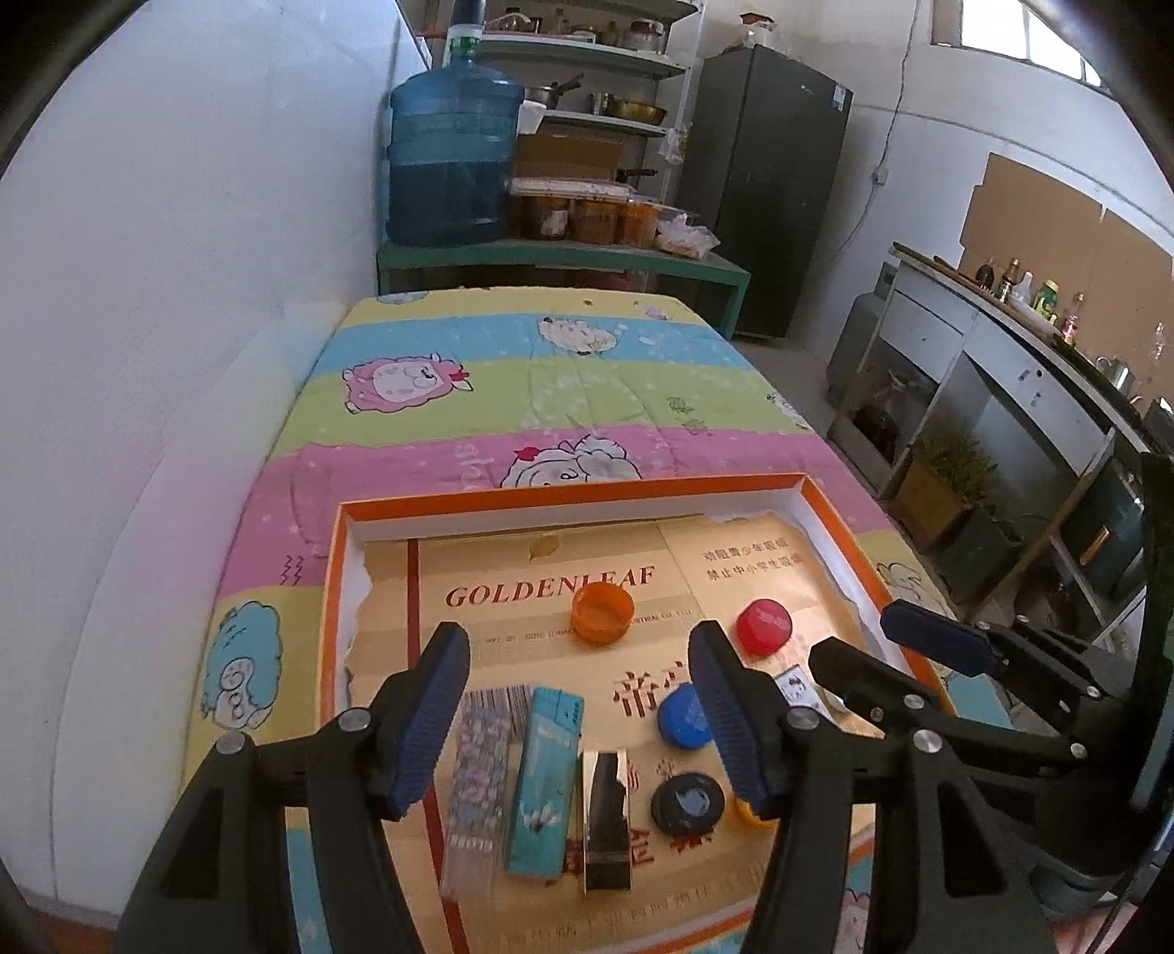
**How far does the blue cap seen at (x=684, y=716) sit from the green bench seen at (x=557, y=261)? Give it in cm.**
approx. 85.9 cm

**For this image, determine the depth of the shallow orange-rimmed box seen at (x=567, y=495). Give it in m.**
approx. 0.251 m

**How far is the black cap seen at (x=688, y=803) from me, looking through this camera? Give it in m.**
approx. 0.151 m

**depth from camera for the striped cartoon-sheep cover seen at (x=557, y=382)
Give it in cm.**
approx. 39.3 cm

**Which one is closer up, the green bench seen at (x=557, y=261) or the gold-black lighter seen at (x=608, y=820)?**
the gold-black lighter

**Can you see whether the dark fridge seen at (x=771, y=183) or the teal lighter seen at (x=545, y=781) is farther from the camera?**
the dark fridge

